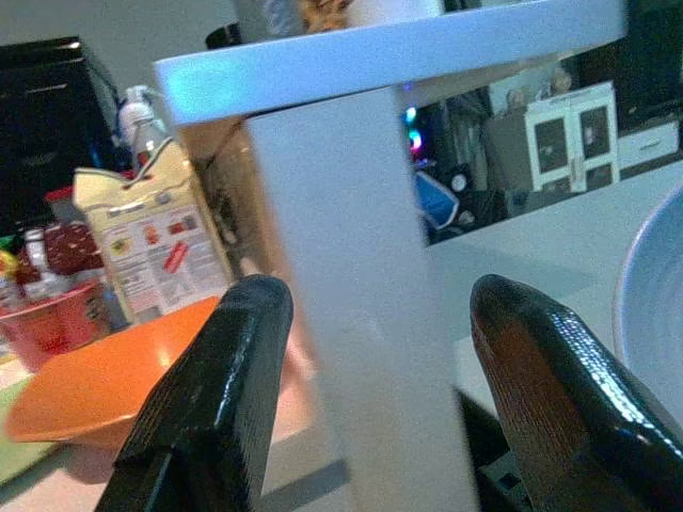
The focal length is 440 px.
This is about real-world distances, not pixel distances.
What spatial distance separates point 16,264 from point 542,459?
2.056ft

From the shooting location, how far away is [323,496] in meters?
0.291

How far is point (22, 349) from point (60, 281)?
0.090 m

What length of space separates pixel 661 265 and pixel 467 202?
1.036 metres

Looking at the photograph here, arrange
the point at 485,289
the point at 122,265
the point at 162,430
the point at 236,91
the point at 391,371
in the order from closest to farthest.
the point at 162,430, the point at 485,289, the point at 236,91, the point at 391,371, the point at 122,265

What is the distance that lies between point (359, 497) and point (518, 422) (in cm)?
25.6

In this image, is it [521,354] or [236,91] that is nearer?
[521,354]

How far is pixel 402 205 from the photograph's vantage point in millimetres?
262

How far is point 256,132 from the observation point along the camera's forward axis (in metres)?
0.230

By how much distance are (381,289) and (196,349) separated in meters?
0.203

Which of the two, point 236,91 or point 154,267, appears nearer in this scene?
point 236,91

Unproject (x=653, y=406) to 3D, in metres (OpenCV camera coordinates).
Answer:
(0.043, 0.021, 0.060)

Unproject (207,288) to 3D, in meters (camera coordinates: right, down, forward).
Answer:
(-0.167, 0.039, 0.528)

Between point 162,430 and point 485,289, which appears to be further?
point 485,289

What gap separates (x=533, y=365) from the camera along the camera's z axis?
0.073 meters

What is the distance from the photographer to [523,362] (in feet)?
0.251

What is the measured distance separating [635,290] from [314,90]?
0.593 ft

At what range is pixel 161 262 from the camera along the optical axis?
509mm

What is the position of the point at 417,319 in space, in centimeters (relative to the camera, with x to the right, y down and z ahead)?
(4.7, 4.1, 28.0)

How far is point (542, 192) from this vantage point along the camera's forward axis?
1068mm

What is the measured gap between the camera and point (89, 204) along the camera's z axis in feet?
1.595

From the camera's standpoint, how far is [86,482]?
0.951 feet

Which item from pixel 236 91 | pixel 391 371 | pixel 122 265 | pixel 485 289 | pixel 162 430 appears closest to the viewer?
pixel 162 430
